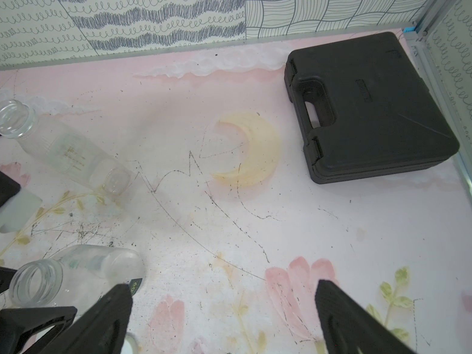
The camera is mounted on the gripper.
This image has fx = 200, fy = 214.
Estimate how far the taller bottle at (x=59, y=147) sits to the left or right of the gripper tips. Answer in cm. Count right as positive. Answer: -21.1
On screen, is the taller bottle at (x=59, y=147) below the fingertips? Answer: no
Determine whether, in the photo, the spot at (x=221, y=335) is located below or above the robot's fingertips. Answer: below
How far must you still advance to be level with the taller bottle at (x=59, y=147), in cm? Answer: 18.6
